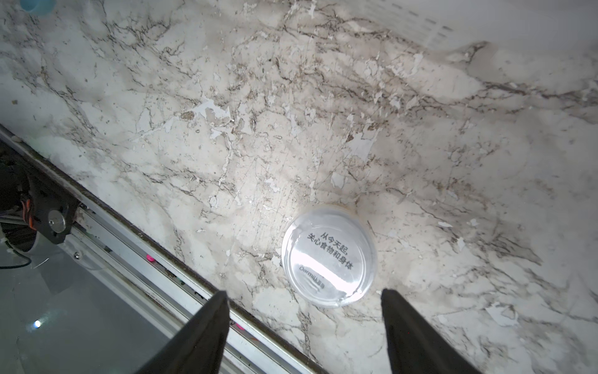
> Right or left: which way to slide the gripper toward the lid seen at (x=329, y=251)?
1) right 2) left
1)
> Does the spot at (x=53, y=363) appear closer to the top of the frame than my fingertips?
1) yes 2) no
2)
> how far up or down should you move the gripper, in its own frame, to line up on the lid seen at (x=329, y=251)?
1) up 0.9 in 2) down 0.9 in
2)
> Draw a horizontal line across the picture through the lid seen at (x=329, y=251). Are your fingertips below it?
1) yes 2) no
1)
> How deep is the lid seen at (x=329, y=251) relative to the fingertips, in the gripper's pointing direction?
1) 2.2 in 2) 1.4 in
1)
